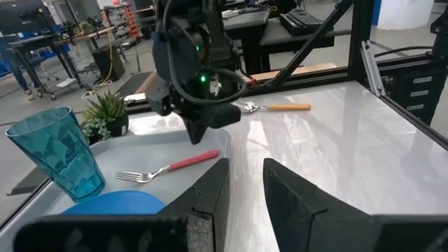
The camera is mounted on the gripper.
Input: Tell me whether the jaws would still fall short of the pink-handled fork once pushed 50 centimeters along their axis.
Output: Nope.
Input: How big is the sideways gap from the hand to the pink-handled fork, and which way? (Unit: cm) A rough figure will do.
Output: Left 12 centimeters.
